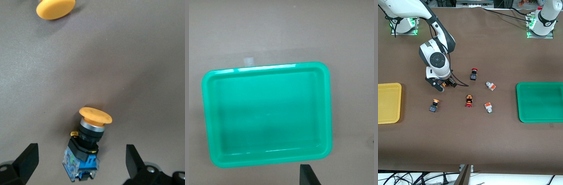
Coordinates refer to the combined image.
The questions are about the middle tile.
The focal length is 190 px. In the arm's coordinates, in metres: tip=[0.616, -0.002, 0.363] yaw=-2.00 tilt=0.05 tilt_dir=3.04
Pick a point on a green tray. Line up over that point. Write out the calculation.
Green tray: at (266, 113)
Spot straight below the gripper: (249, 100)
Gap right in the picture ≈ 0.045 m
Gap up in the picture ≈ -0.036 m
Picture right, in the arm's axes = (cos(yaw), sin(yaw)) = (cos(-2.00), sin(-2.00)) = (-0.416, -0.909)
Picture up, in the arm's axes = (-sin(yaw), cos(yaw)) = (0.909, -0.416)
Move = gap right * picture right + gap up * picture up = 0.045 * (-0.416, -0.909) + (-0.036) * (0.909, -0.416) = (-0.051, -0.026) m
Goal = tip + move = (0.616, -0.002) + (-0.051, -0.026) = (0.565, -0.028) m
Distance to move = sqrt((-0.051)^2 + (-0.026)^2) = 0.057 m
Lined up before moving (within 0.02 m)? 0.057 >= 0.02, so no
